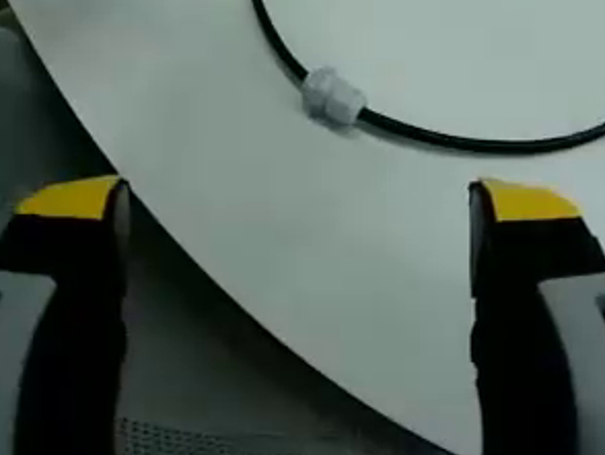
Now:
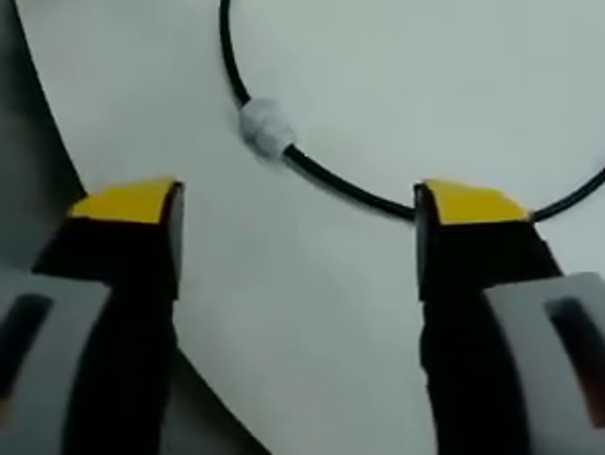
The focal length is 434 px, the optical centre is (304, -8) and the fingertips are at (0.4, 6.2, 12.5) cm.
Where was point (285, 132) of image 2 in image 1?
[354, 97]
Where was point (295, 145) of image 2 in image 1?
[367, 108]
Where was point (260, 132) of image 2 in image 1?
[328, 102]
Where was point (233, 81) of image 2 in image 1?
[285, 59]
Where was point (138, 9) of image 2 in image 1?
[163, 14]
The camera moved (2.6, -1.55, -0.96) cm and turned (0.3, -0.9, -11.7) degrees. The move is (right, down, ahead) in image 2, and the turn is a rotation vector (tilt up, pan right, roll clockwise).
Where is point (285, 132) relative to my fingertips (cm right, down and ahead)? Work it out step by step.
In image 1: (354, 97)
Lens distortion: small
With the camera's turn undone = (354, 97) rotated by (-0.3, 0.9, 11.7) degrees = (338, 108)
Shift in x = 338 - 285 = 53 px
Pixels from centre = 338 - 304 = 34 px
Depth = (focal length · move right - pixels from centre · move ahead) / shift = (434 · 2.6 - 34 · (-0.96)) / 53 = (1128.4 - (-32.64)) / 53 = 1161.04 / 53 = 21.9 cm
Right of the camera ≈ -1.0 cm
Down from the camera ≈ 7.3 cm
From the fingertips = (right, down, depth) - fingertips = (-1.0, 7.3, 21.9) - (0.4, 6.2, 12.5) = (-1.4, 1.1, 9.4) cm
Between the fingers? no
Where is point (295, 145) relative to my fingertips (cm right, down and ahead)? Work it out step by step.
In image 1: (367, 108)
Lens distortion: small
With the camera's turn undone = (367, 108) rotated by (-0.3, 0.9, 11.7) degrees = (349, 122)
Shift in x = 349 - 295 = 54 px
Pixels from centre = 349 - 304 = 45 px
Depth = (focal length · move right - pixels from centre · move ahead) / shift = (434 · 2.6 - 45 · (-0.96)) / 54 = (1128.4 - (-43.2)) / 54 = 1171.6 / 54 = 21.7 cm
Right of the camera ≈ -0.5 cm
Down from the camera ≈ 8.0 cm
From the fingertips = (right, down, depth) - fingertips = (-0.5, 8.0, 21.7) - (0.4, 6.2, 12.5) = (-0.9, 1.8, 9.2) cm
Between the fingers? no
